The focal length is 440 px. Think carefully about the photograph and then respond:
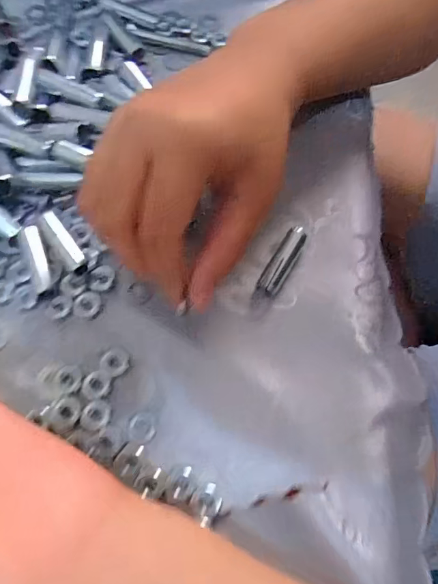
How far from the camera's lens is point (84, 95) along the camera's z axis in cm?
25.3

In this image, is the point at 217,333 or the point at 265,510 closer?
the point at 265,510

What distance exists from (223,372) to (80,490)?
0.376 feet

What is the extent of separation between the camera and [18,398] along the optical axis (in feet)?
0.711

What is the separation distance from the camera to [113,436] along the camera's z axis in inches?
8.25

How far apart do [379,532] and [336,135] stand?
0.223m

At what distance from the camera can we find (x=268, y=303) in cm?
23.8

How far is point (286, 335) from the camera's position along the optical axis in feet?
0.761

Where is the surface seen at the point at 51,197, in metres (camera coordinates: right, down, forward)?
(-0.094, -0.053, 0.249)

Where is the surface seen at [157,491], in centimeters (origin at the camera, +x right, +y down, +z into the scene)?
(-2.8, 8.9, 19.8)

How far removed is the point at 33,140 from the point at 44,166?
0.015 meters

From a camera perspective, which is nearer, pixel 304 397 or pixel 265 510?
pixel 265 510

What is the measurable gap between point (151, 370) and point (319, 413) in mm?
85

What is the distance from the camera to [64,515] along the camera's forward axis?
11.1cm

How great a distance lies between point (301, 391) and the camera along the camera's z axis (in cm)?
22.1

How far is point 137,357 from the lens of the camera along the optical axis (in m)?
0.225

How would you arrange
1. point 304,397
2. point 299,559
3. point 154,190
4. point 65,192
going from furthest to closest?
point 65,192, point 304,397, point 299,559, point 154,190

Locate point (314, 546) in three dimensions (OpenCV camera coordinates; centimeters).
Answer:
(4.2, 11.1, 19.4)

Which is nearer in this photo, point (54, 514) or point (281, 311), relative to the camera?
point (54, 514)

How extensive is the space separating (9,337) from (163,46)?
0.704ft

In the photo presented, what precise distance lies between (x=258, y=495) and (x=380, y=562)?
6.0 centimetres

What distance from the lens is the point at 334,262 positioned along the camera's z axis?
246 millimetres

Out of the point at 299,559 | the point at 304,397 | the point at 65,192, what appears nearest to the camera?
the point at 299,559
